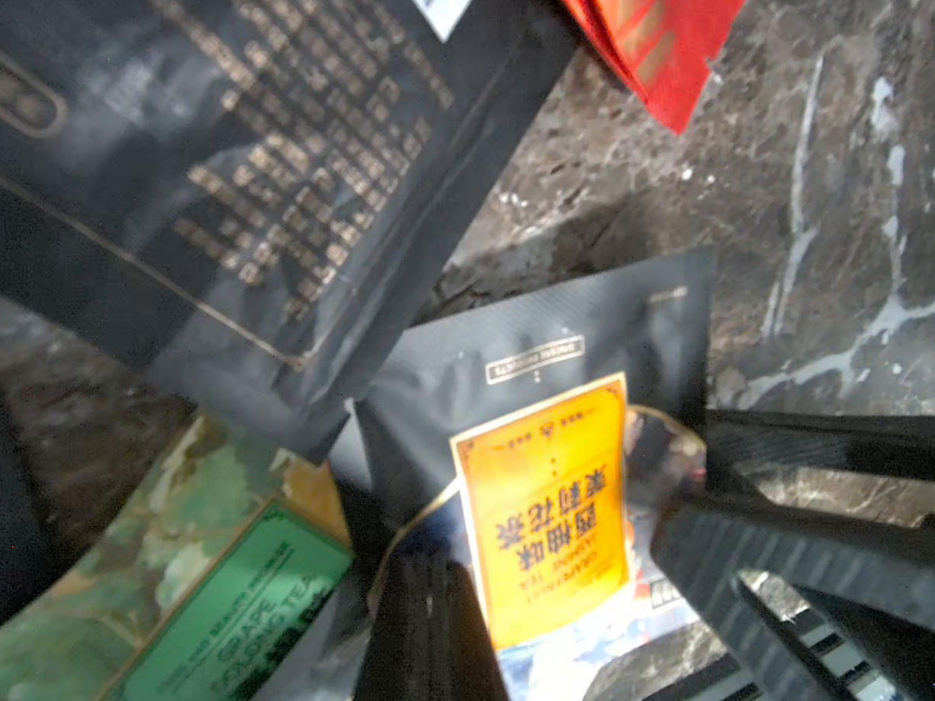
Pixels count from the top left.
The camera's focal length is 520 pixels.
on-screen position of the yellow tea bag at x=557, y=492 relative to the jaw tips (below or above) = above
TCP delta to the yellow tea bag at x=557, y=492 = 22 mm to the right, 13 mm up and 9 mm forward
